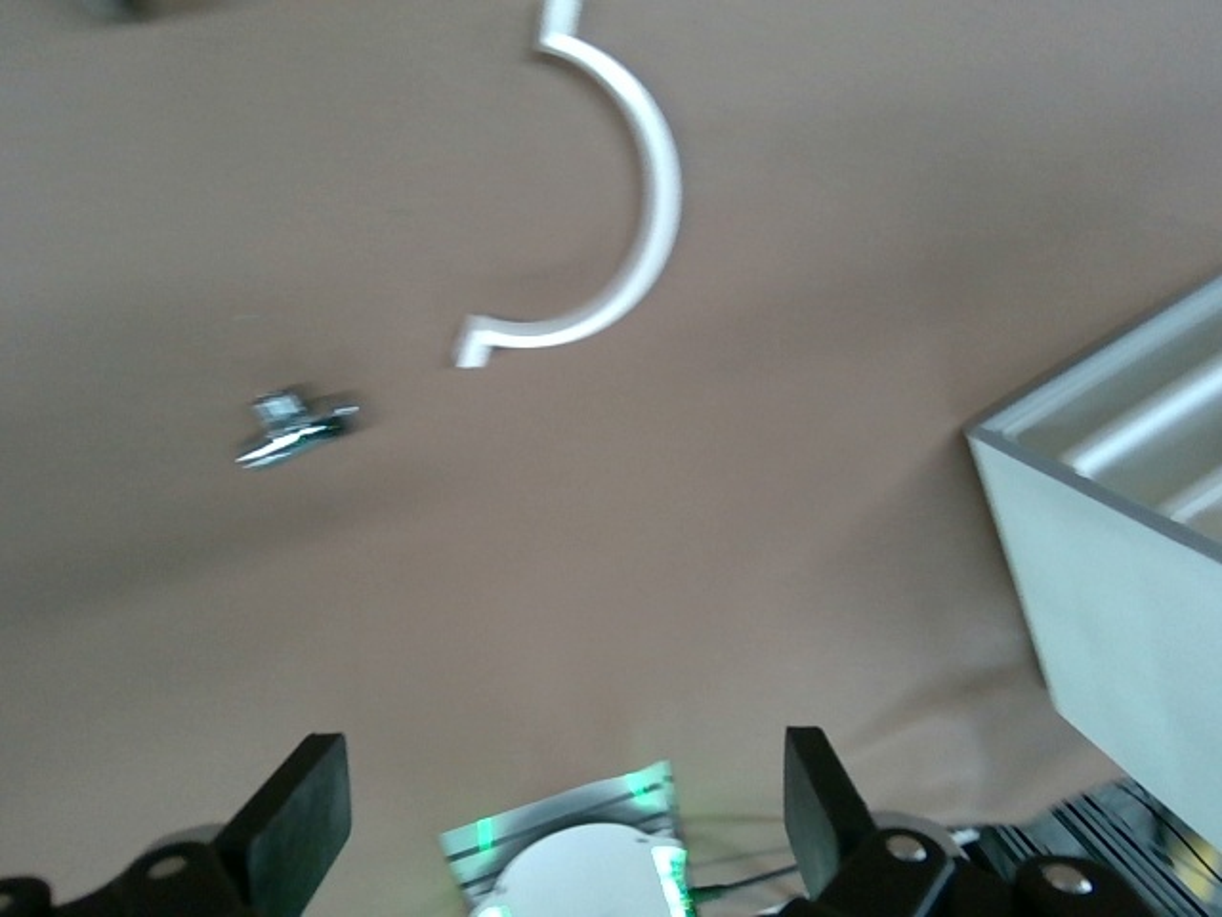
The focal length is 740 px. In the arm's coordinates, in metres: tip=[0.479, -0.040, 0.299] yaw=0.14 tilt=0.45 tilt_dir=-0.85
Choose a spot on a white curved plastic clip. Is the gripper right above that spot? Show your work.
White curved plastic clip: at (485, 333)
Where the gripper would land: (463, 352)
Error right in the image ≈ 0.014 m
Error up in the image ≈ 0.011 m
Image right, in the arm's axes = (cos(yaw), sin(yaw)) = (cos(0.14), sin(0.14)) = (0.990, 0.140)
Image up, in the arm's axes = (-sin(yaw), cos(yaw)) = (-0.140, 0.990)
Move = error right × image right + error up × image up = 0.014 × (0.990, 0.140) + 0.011 × (-0.140, 0.990) = (0.012, 0.013) m
Target = tip + move = (0.479, -0.040) + (0.012, 0.013) = (0.491, -0.027) m
Length of the move = √(0.012² + 0.013²) = 0.018 m
Lined up (within 0.02 m)? 0.018 < 0.02, so yes
